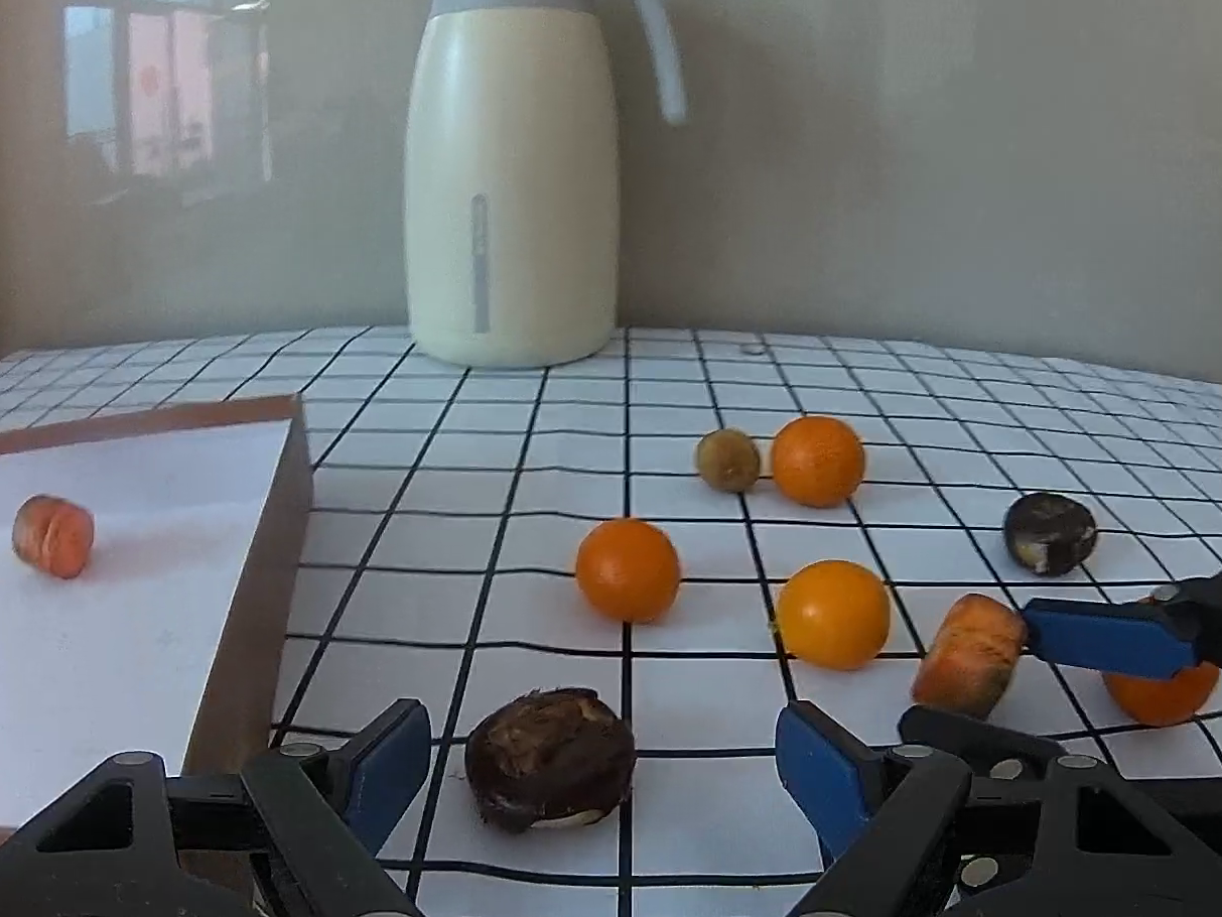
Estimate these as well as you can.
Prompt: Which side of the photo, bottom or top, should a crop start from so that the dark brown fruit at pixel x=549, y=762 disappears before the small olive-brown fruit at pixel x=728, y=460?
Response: bottom

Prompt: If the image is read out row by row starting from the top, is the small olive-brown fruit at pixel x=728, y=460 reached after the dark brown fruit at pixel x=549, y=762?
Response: no

